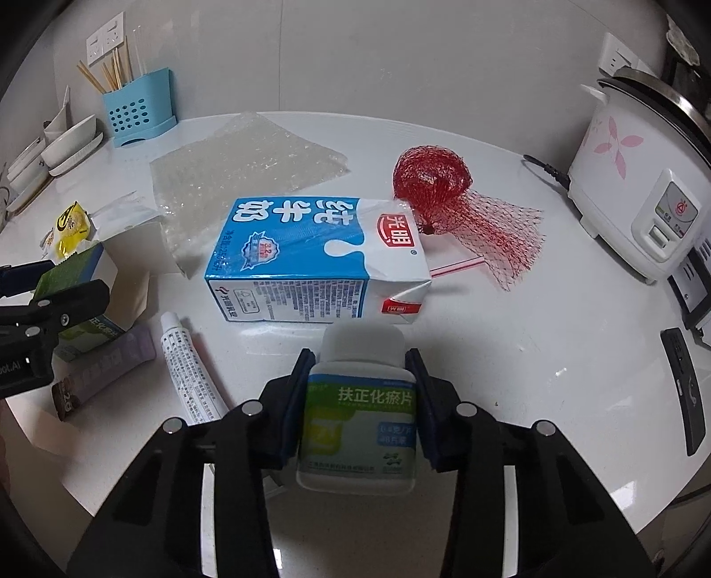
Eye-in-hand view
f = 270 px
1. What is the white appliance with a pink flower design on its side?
It looks like a rice cooker.
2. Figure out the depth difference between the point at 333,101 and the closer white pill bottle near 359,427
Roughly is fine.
By about 285 mm.
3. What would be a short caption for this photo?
Gripper holding a bottle over a cluttered counter
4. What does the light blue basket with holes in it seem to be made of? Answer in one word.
Plastic
